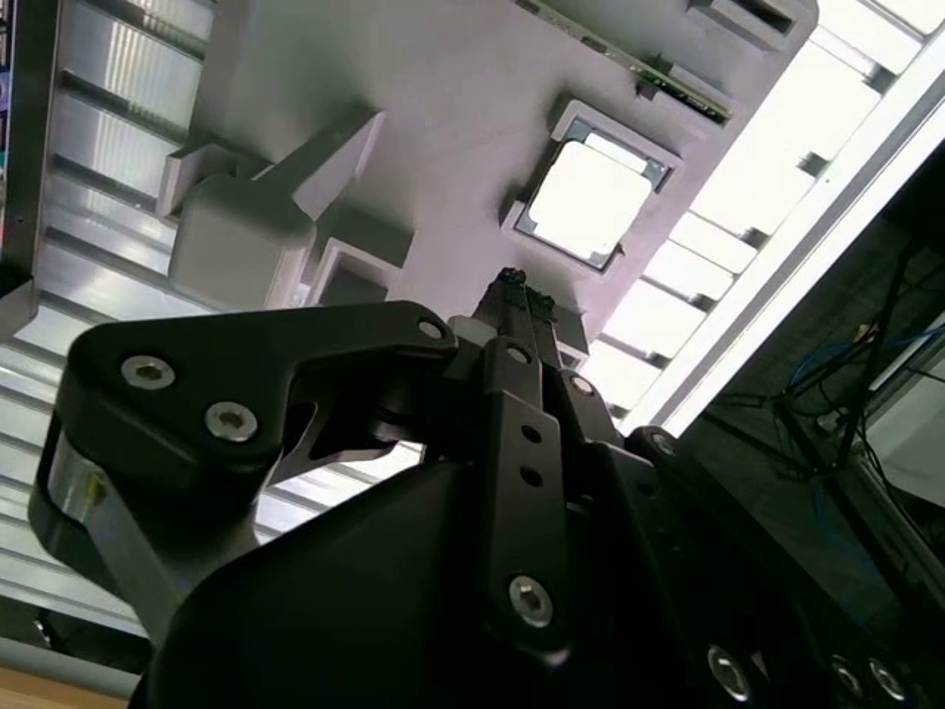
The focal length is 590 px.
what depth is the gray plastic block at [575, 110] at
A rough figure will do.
About 24 cm.
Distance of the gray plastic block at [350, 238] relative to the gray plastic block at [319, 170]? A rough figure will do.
About 8 cm.
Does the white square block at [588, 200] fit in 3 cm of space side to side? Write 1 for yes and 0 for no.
0
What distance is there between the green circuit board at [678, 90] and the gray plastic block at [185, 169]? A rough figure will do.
About 20 cm.
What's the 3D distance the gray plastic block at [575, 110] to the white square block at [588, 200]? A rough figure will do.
About 4 cm.
